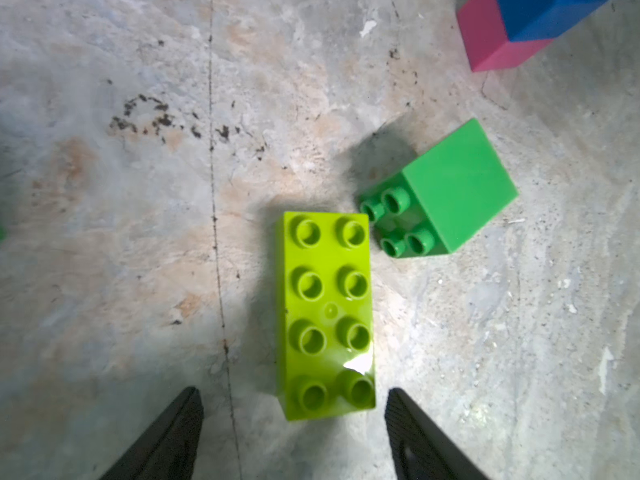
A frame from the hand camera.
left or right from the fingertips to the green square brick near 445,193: right
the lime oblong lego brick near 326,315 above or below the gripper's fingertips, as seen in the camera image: above
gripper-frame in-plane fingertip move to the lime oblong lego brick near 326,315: right: 1.1 centimeters; up: 2.4 centimeters
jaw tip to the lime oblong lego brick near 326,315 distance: 2.9 centimeters
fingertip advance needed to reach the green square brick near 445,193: 3.0 centimeters
